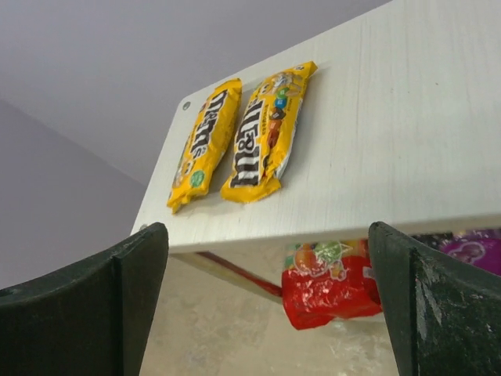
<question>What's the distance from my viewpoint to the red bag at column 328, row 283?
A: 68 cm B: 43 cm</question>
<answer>B</answer>
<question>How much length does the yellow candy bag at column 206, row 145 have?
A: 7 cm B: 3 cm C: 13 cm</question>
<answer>C</answer>
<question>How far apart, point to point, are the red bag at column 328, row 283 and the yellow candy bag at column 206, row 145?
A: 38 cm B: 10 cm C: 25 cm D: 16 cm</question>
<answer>C</answer>
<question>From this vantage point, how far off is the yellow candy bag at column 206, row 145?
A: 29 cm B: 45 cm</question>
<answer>A</answer>
